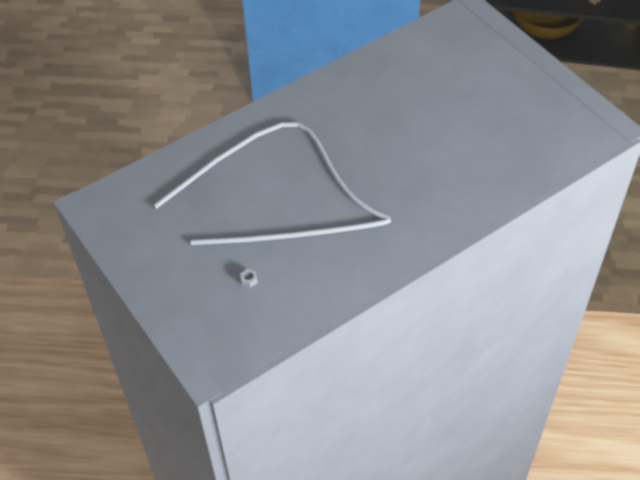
Input: Determine whether pixel (339, 120) is positioned farther from the camera than pixel (528, 458). Answer yes or no.
Output: no
Input: Between pixel (507, 469) and pixel (610, 119), which is nearer the lens? Tell me briefly.
Output: From the camera's viewpoint, the closer of pixel (610, 119) and pixel (507, 469) is pixel (610, 119).
Input: What depth does the camera see pixel (279, 239) at? A rough figure will do. Tell me briefly.
Output: From the lens, pixel (279, 239) is about 26 inches away.
Input: Distance from pixel (279, 239) to pixel (339, 120)? A rough figure will do. Tell me briefly.
Output: As the crow flies, pixel (339, 120) to pixel (279, 239) is 4 inches.
Input: need distance pixel (353, 168) to pixel (229, 317)
A rough figure will do. Tell me briefly.
Output: Going straight from pixel (353, 168) to pixel (229, 317) covers 6 inches.
Input: From where this photo was taken, how far away is pixel (353, 168)? A rough figure will do. Tell me briefly.
Output: From the viewpoint of this photo, pixel (353, 168) is 27 inches away.
Input: the depth at pixel (229, 317)? A rough figure will do. Tell me briefly.
Output: Pixel (229, 317) has a depth from the camera of 25 inches.
